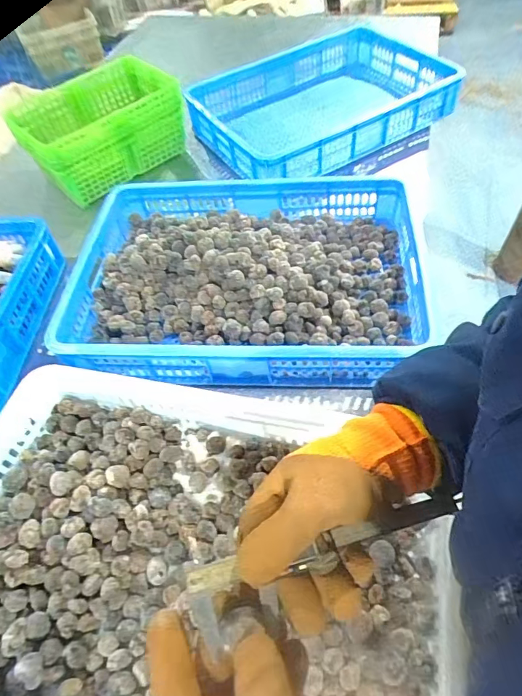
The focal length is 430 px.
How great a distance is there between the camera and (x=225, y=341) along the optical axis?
0.684m

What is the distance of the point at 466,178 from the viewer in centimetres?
214.7

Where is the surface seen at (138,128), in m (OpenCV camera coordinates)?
(-0.266, -0.477, 0.934)

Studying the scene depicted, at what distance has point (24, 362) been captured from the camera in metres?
0.742

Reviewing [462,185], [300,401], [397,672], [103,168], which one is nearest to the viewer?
[397,672]

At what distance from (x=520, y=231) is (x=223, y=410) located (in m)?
1.483

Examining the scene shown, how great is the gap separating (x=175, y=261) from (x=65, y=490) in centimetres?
38.7

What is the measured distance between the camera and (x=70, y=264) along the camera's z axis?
90.0 cm

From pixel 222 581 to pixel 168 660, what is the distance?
5.0 cm

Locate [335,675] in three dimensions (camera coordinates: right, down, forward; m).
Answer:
(0.078, 0.340, 0.445)

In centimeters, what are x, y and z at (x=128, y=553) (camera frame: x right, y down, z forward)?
(-16.0, 24.8, 52.3)

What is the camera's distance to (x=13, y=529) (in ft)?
1.771

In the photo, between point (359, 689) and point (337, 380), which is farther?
point (337, 380)

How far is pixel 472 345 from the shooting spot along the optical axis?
328 mm

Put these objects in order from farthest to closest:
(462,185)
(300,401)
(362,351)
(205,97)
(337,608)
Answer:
(462,185)
(205,97)
(300,401)
(362,351)
(337,608)

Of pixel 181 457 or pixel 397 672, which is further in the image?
pixel 181 457

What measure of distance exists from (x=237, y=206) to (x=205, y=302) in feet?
0.823

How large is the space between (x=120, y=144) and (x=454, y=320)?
1315 millimetres

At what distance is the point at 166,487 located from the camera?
0.569m

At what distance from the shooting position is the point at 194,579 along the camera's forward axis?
27.5 centimetres

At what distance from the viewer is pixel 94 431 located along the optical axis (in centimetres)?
61.4

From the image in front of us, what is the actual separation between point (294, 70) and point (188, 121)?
346 mm

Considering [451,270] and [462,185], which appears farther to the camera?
[462,185]
